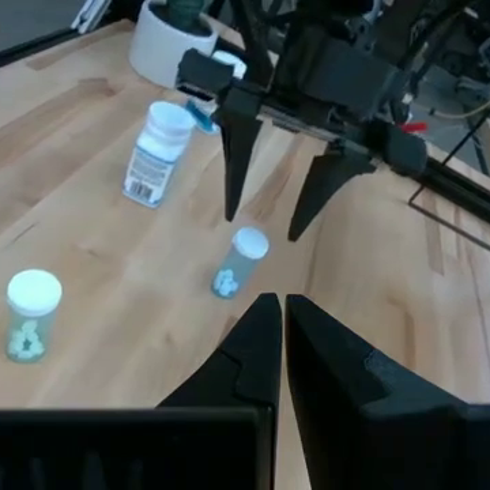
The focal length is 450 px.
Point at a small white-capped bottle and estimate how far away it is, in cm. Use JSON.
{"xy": [249, 245], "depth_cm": 33.4}
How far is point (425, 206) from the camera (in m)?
0.643
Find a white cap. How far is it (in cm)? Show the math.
Position in the image: (36, 286)
Edges: (34, 270), (34, 316)
Span in the image = 316 − 270 = 46 px
Physical span ≈ 2.5 cm
Depth = focal length × physical span / span in the image = 450 × 2.5 / 46 = 24.5 cm
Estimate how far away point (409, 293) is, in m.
0.478
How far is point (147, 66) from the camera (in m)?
0.556
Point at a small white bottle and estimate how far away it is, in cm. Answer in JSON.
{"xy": [162, 140], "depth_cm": 36.2}
